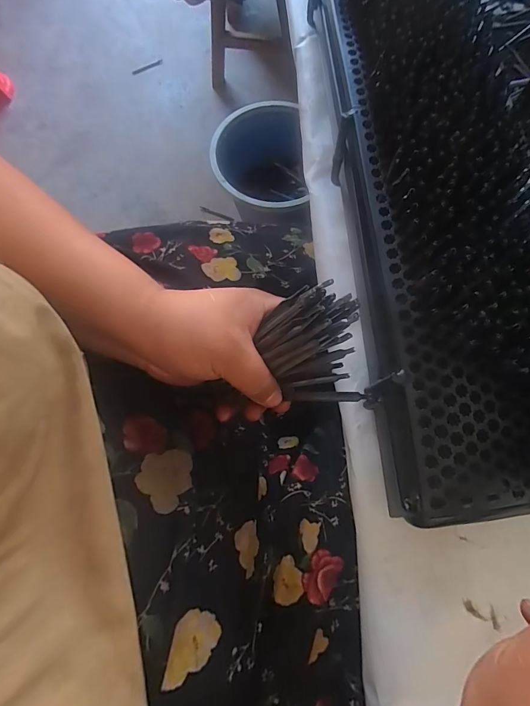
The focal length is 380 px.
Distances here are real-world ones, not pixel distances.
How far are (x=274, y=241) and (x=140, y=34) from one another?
1.003m

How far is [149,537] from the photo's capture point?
10.03 inches

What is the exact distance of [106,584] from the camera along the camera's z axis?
21.0 centimetres

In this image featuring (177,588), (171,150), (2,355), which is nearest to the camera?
(2,355)

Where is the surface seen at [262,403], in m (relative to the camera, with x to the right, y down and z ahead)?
(0.002, 0.032, 0.270)

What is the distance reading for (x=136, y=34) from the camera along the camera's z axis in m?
0.993

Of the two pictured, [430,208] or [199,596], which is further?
[199,596]

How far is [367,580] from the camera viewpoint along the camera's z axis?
0.301 metres

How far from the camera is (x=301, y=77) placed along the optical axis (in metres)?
0.408

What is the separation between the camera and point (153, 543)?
255 millimetres

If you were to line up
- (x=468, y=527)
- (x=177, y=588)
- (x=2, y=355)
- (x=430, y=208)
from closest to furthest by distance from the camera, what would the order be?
(x=2, y=355), (x=430, y=208), (x=177, y=588), (x=468, y=527)

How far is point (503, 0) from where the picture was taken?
384mm

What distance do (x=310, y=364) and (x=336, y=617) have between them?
0.212 m

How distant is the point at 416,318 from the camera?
9.65 inches

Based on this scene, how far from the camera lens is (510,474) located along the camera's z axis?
22.7 centimetres

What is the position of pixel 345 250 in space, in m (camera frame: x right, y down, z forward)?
(0.082, -0.104, 0.353)

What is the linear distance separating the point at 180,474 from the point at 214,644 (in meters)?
0.103

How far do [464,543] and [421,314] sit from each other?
18.4cm

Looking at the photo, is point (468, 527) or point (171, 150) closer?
point (468, 527)

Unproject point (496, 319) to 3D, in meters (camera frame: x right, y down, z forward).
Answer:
(0.141, -0.022, 0.208)

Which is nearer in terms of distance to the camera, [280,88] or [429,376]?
[429,376]

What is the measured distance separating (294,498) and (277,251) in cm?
25.2

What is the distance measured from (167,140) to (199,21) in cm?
42.4
